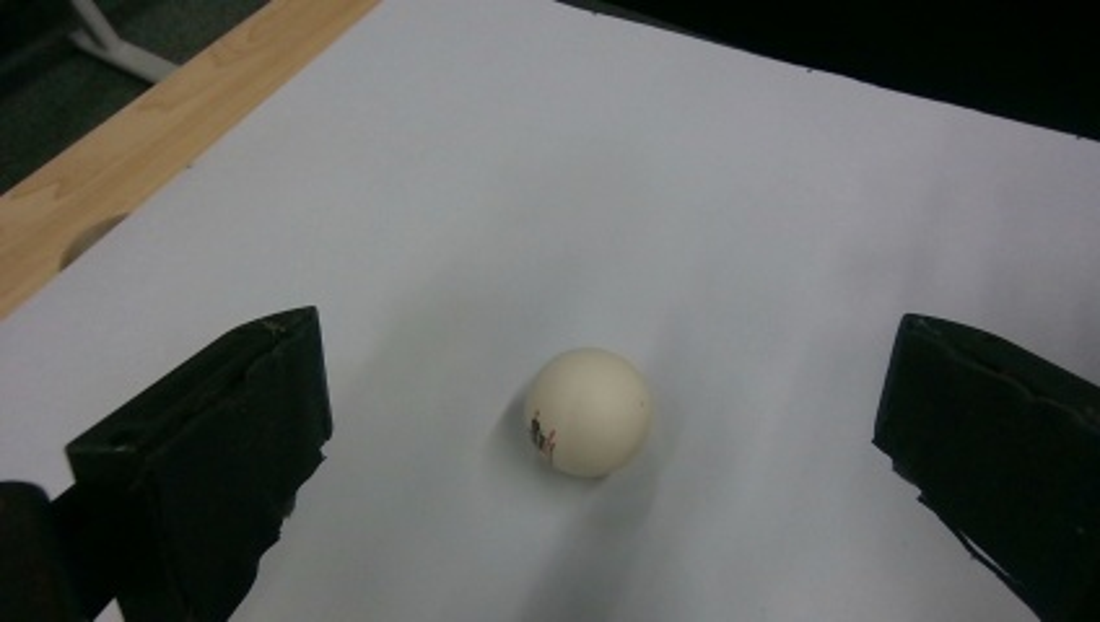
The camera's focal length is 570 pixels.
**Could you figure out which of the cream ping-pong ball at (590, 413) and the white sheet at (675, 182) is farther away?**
Between the cream ping-pong ball at (590, 413) and the white sheet at (675, 182), the one lying at greater depth is the white sheet.

